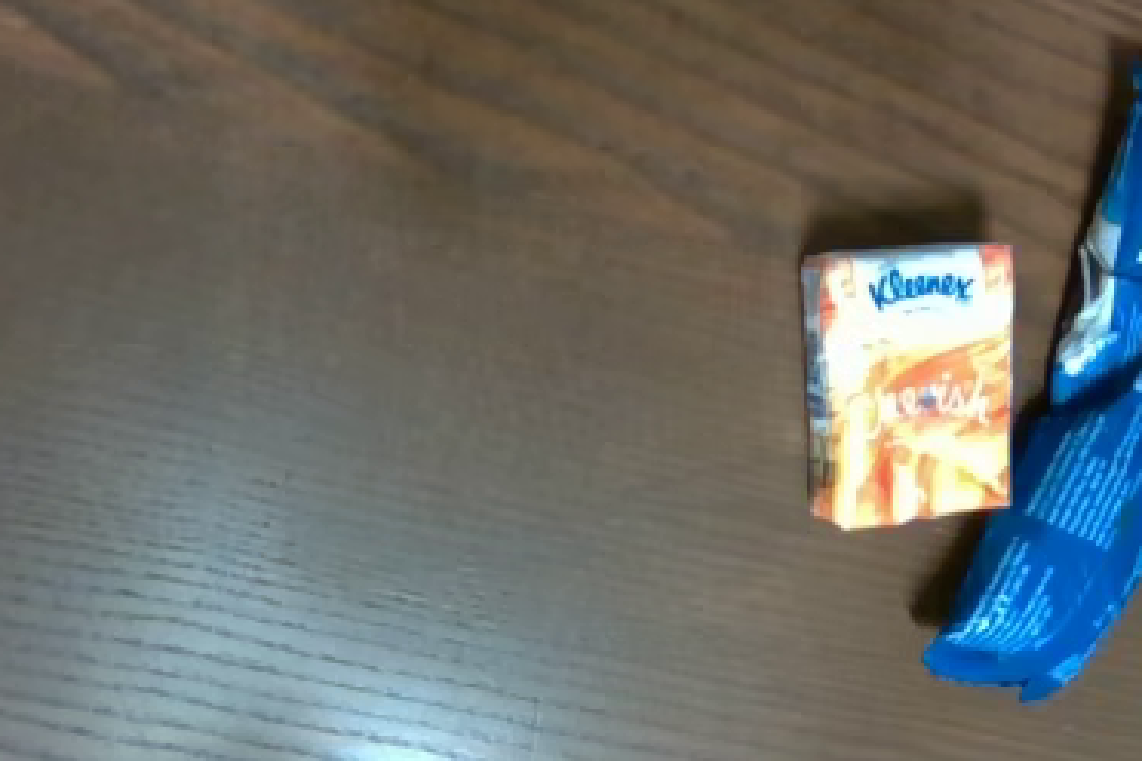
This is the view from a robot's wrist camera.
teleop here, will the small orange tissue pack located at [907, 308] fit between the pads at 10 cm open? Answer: yep
